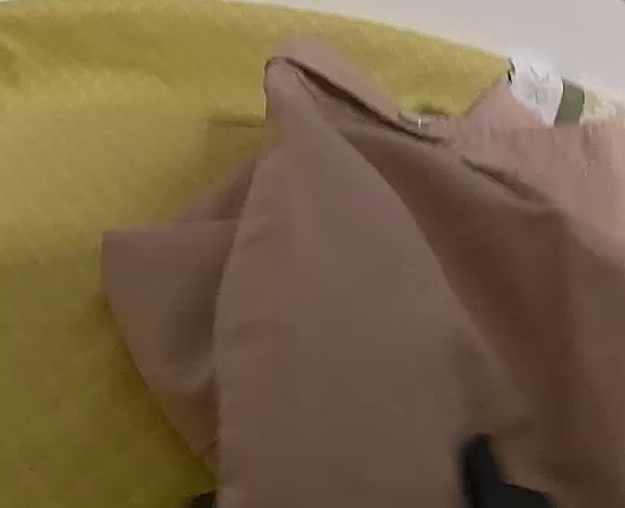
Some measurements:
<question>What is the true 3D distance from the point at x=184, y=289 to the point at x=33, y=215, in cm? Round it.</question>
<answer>Approx. 10 centimeters.</answer>
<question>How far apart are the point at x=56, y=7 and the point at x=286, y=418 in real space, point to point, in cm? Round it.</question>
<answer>Approx. 30 centimeters.</answer>
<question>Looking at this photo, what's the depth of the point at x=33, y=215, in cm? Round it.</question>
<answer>Approx. 19 centimeters.</answer>
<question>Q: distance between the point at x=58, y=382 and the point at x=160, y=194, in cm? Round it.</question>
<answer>Approx. 10 centimeters.</answer>
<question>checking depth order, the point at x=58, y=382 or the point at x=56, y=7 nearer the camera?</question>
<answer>The point at x=58, y=382.</answer>
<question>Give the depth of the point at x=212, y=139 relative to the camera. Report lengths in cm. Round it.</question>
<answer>Approx. 26 centimeters.</answer>
